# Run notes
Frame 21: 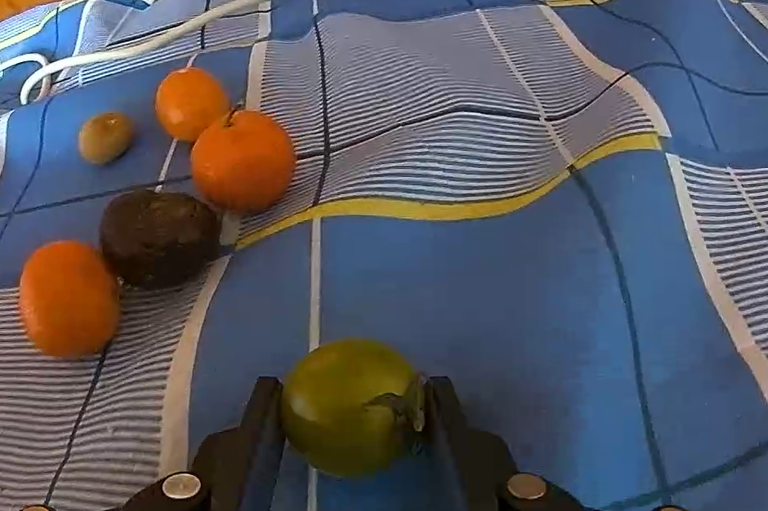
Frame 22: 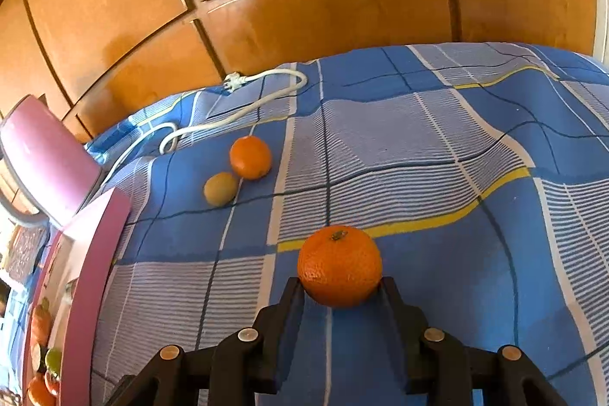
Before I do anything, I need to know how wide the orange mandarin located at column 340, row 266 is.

3.7 centimeters

